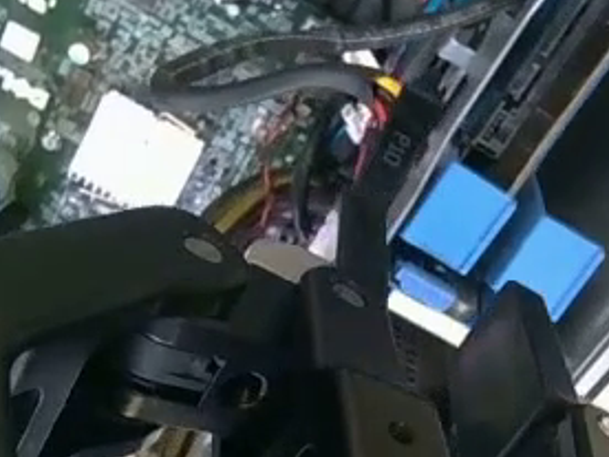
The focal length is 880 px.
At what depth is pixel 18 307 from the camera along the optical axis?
0.089 metres

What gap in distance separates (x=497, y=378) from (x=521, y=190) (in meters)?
0.131

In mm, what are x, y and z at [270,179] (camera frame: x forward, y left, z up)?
(335, 12, 18)

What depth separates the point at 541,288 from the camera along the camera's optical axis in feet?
0.814

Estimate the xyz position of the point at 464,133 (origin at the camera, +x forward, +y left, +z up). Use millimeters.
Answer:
(243, -45, 26)

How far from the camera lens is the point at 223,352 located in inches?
4.35

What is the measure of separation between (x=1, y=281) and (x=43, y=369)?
0.011 metres

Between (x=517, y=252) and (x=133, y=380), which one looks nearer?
(x=133, y=380)

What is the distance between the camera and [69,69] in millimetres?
383

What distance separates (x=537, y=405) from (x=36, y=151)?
32.0 centimetres

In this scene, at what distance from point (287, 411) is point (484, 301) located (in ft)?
0.525

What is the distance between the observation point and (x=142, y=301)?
10.0cm

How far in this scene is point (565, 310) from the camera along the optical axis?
0.895 ft

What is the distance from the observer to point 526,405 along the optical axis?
0.407 feet

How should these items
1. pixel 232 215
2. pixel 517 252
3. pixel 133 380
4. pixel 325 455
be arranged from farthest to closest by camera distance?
pixel 232 215 → pixel 517 252 → pixel 133 380 → pixel 325 455

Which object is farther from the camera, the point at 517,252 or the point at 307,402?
the point at 517,252

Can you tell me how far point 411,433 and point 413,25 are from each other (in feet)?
0.561

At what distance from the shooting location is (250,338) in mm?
111

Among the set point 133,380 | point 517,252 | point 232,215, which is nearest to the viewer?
point 133,380

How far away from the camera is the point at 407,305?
254 millimetres

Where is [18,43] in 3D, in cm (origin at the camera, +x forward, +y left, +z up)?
(38.1, 11.6, 7.5)

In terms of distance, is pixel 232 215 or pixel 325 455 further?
pixel 232 215
